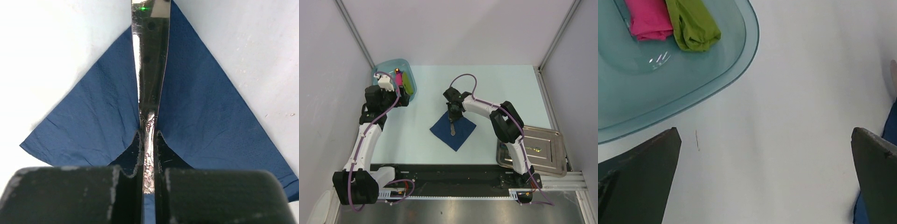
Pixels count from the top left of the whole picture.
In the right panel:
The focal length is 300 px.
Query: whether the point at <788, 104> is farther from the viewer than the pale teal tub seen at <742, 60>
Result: Yep
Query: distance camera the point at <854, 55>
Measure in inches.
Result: About 16.3 in.
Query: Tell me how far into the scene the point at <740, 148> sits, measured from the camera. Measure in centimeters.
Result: About 36.6 cm.
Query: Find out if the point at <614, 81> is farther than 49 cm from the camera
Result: Nope
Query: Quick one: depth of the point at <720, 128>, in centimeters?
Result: The camera is 37.1 cm from the point at <720, 128>.
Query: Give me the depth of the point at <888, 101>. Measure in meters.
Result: I'd estimate 0.399 m.
